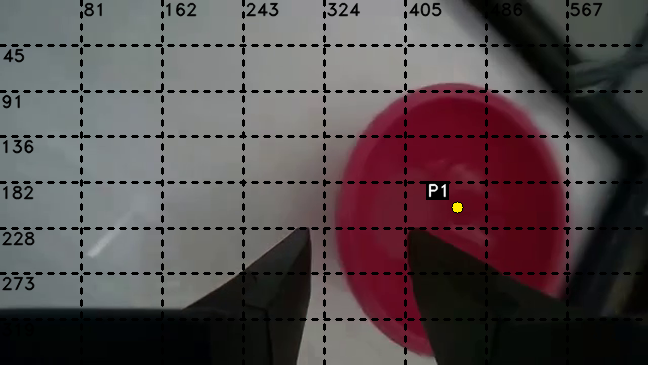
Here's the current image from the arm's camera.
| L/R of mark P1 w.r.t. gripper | right |
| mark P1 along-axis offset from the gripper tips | 7.3 centimetres |
